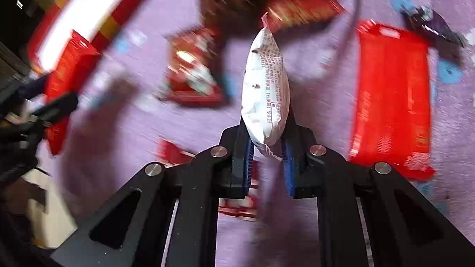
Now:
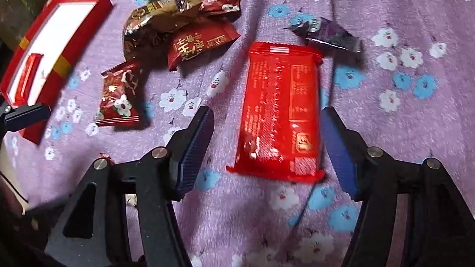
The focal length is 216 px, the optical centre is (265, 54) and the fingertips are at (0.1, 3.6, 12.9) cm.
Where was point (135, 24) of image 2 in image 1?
out of view
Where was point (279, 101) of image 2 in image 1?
[396, 89]
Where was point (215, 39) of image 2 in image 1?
[320, 10]
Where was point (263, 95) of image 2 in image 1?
[379, 81]
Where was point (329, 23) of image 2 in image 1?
[436, 13]
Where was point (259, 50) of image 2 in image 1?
[370, 30]
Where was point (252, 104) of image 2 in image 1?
[369, 90]
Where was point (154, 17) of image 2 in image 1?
out of view
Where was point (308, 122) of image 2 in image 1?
[424, 115]
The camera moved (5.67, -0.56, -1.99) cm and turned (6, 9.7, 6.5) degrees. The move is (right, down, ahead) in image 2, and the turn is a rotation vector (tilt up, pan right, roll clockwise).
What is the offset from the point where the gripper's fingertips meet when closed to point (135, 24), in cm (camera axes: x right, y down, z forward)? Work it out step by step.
In image 1: out of view, so can't triangulate
Depth by eye ~ 16.7 cm
Right of the camera ~ -11.7 cm
Down from the camera ~ -2.7 cm
From the fingertips = (right, down, depth) - fingertips = (-11.7, -2.7, 16.7) - (0.1, 3.6, 12.9) = (-11.8, -6.3, 3.8) cm
Between the fingers? no
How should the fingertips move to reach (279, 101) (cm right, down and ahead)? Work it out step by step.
In image 1: (396, 89)
Lens distortion: too large to triangulate
Depth by eye ~ 14.8 cm
Right of the camera = (x - centre x) * depth / focal length = (279 - 265) * 14.8 / 216 = 1.0 cm
Down from the camera = (y - centre y) * depth / focal length = (101 - 54) * 14.8 / 216 = 3.2 cm
From the fingertips = (right, down, depth) - fingertips = (1.0, 3.2, 14.8) - (0.1, 3.6, 12.9) = (0.9, -0.4, 1.9) cm
Between the fingers? no
